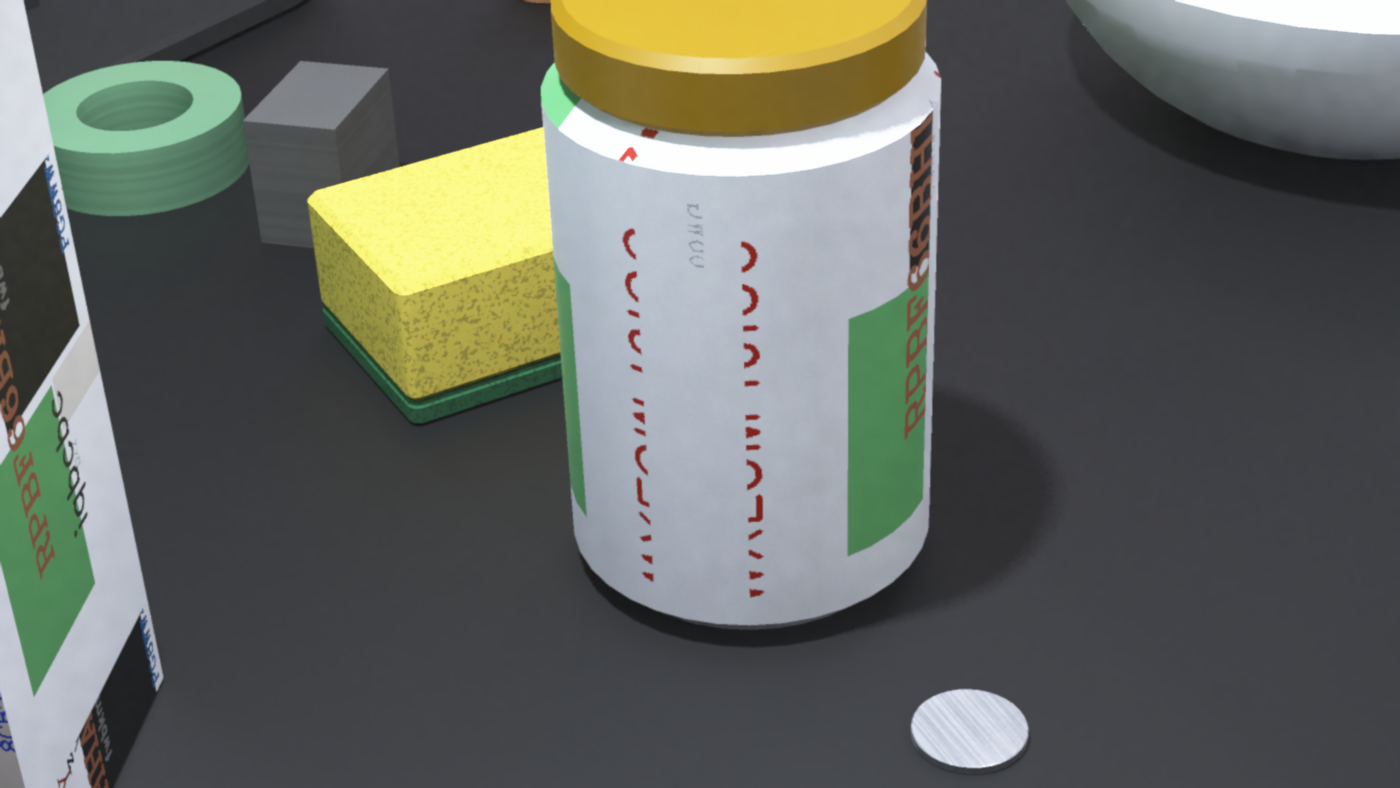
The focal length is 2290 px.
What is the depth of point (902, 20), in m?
0.41
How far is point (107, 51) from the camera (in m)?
0.69
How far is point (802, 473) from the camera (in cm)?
43.5
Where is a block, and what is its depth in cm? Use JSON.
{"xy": [316, 142], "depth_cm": 58.3}
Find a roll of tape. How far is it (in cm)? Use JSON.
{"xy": [148, 156], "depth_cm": 61.2}
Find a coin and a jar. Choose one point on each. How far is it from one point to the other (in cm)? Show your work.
Coin: pixel (969, 731), depth ≈ 43.1 cm
Jar: pixel (745, 297), depth ≈ 41.3 cm
Gap across the image ≈ 9.2 cm
Depth gap = 43.1 − 41.3 = 1.8 cm
Total distance = √(gap across the image² + depth gap²) = √(9.2² + 1.8²) = 9.4 cm
